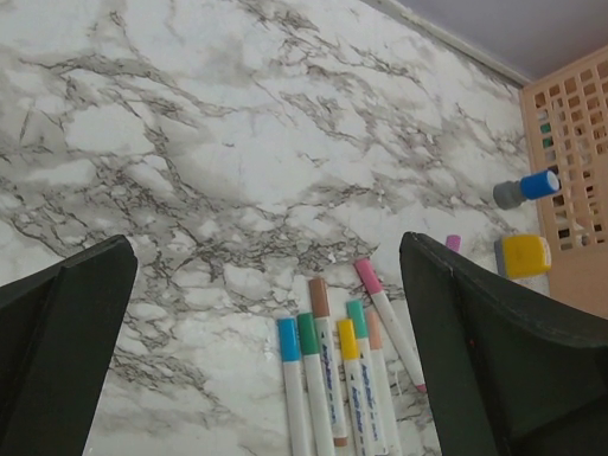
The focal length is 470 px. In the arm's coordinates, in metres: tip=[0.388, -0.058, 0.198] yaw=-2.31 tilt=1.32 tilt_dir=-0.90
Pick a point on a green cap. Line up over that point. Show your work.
Green cap: pixel (306, 328)
Where the gripper would land: (126, 312)
Error right in the image ≈ 0.131 m
Error up in the image ≈ -0.005 m
Image right, in the arm's axes = (cos(yaw), sin(yaw)) = (cos(-2.31), sin(-2.31)) = (-0.674, -0.739)
Image up, in the arm's axes = (-sin(yaw), cos(yaw)) = (0.739, -0.674)
Move = error right × image right + error up × image up = 0.131 × (-0.674, -0.739) + (-0.005) × (0.739, -0.674) = (-0.092, -0.093) m
Goal = tip + move = (0.388, -0.058) + (-0.092, -0.093) = (0.296, -0.151) m
Length of the move = √((-0.092)² + (-0.093)²) = 0.131 m
Lined up already (within 0.02 m)? 0.131 ≥ 0.02, so no
